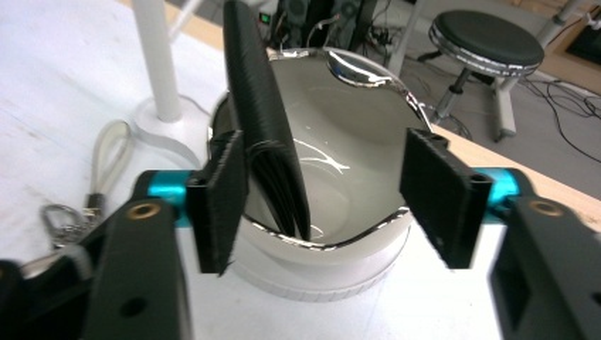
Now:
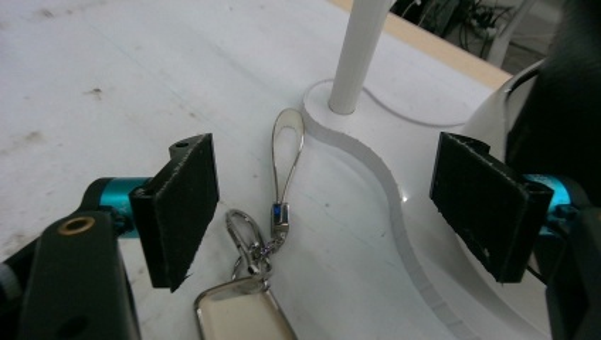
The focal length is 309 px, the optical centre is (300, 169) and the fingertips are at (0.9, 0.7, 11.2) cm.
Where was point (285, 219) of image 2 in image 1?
[96, 205]
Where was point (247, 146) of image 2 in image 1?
[81, 155]
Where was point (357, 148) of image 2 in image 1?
[179, 147]
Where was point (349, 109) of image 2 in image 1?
[172, 117]
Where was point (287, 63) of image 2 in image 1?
[131, 84]
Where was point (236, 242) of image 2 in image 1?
[51, 230]
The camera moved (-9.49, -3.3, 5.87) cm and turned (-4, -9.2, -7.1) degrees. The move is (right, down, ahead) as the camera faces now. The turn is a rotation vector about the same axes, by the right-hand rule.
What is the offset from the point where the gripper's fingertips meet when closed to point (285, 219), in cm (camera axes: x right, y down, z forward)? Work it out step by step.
Same point in image 1: (96, 205)
Lens distortion: small
Without the rotation = (96, 205) rotated by (4, 9.2, 7.1) degrees = (160, 161)
Parallax in x = 160 - 285 = -125 px
Pixels from centre = 160 - 300 = -140 px
Depth = (focal length * move right - pixels from centre * move ahead) / parallax = (309 * (-9.49) - (-140) * 5.87) / (-125) = (-2932.41 - (-821.8)) / (-125) = -2110.61 / (-125) = 16.9 cm
Right of the camera = (x - centre x) * depth / focal length = (285 - 300) * 16.9 / 309 = -0.8 cm
Down from the camera = (y - centre y) * depth / focal length = (219 - 169) * 16.9 / 309 = 2.7 cm
Offset = (right, down, depth) - fingertips = (-0.8, 2.7, 16.9) - (0.9, 0.7, 11.2) = (-1.7, 2.0, 5.7) cm
Between the fingers? no
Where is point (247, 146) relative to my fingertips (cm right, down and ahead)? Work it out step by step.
Same point in image 1: (81, 155)
Lens distortion: small
Without the rotation = (81, 155) rotated by (4, 9.2, 7.1) degrees = (151, 114)
Parallax in x = 151 - 247 = -96 px
Pixels from centre = 151 - 300 = -149 px
Depth = (focal length * move right - pixels from centre * move ahead) / parallax = (309 * (-9.49) - (-149) * 5.87) / (-96) = (-2932.41 - (-874.63)) / (-96) = -2057.78 / (-96) = 21.4 cm
Right of the camera = (x - centre x) * depth / focal length = (247 - 300) * 21.4 / 309 = -3.7 cm
Down from the camera = (y - centre y) * depth / focal length = (146 - 169) * 21.4 / 309 = -1.6 cm
Offset = (right, down, depth) - fingertips = (-3.7, -1.6, 21.4) - (0.9, 0.7, 11.2) = (-4.6, -2.3, 10.2) cm
Between the fingers? no
